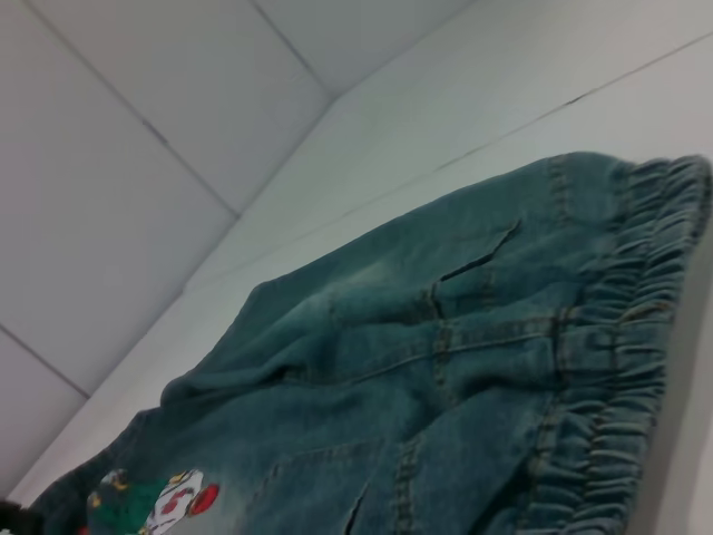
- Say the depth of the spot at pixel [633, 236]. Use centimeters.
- About 31.3 centimeters.
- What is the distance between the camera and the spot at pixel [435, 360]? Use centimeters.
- About 34.9 centimeters.
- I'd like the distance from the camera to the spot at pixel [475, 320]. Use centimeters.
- About 33.6 centimeters.
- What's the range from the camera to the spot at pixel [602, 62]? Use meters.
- About 0.566 meters.
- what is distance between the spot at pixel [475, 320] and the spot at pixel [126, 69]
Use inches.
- About 36.4 inches.
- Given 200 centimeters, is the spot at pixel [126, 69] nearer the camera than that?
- Yes.
